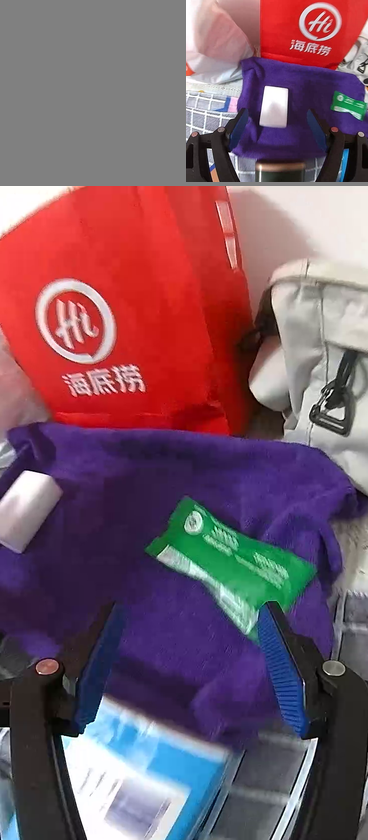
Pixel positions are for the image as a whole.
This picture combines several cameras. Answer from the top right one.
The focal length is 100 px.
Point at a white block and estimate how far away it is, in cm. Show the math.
Pixel: (274, 108)
Edge pixels: (261, 105), (287, 109)
Apparent span = sqrt((287 - 261)^2 + (109 - 105)^2) = 26 px
True span ≈ 5.0 cm
Depth = focal length * true span / apparent span = 100 * 5.0 / 26 = 19.2 cm
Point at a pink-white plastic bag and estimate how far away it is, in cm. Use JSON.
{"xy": [206, 35], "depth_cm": 10.1}
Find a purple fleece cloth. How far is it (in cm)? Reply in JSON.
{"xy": [303, 87], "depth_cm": 25.0}
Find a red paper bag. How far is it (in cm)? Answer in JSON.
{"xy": [312, 11], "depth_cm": 13.2}
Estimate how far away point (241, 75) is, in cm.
22.5
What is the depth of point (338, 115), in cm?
22.1
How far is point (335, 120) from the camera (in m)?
0.212
